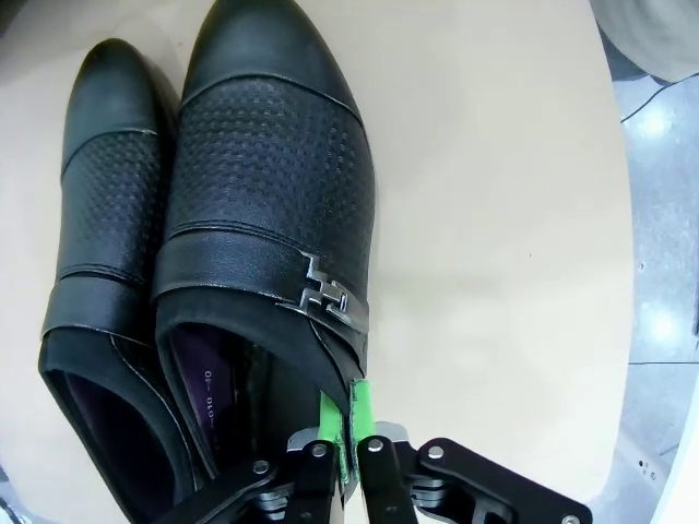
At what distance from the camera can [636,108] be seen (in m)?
0.98

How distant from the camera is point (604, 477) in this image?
0.24 m

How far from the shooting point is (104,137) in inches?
6.37

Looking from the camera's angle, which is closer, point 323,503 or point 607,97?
point 323,503

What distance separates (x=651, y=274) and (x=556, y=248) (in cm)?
125.1

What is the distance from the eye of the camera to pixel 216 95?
5.44 inches

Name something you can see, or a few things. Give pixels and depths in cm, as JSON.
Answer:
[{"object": "buckle", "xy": [328, 295], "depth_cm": 12.6}]

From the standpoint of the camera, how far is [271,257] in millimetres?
120

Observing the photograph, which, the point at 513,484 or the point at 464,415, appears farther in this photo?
the point at 464,415

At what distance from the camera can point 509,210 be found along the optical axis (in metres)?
0.21

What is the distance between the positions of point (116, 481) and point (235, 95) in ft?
0.58

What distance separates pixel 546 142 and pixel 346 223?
14.0cm

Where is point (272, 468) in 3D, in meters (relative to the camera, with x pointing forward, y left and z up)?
(0.092, 0.019, -0.051)

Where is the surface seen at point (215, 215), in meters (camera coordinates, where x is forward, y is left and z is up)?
(0.123, 0.043, 0.018)

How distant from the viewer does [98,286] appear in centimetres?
13.8

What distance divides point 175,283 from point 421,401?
0.17 m

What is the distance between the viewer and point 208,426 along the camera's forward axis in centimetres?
12.4

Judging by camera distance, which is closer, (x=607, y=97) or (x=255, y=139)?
(x=255, y=139)
